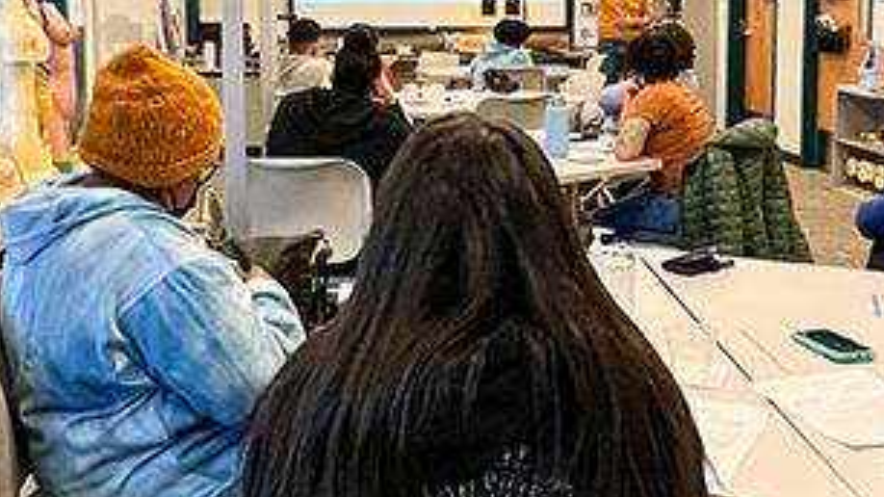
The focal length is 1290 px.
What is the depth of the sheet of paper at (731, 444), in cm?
172.3
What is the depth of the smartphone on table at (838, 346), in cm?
211.1
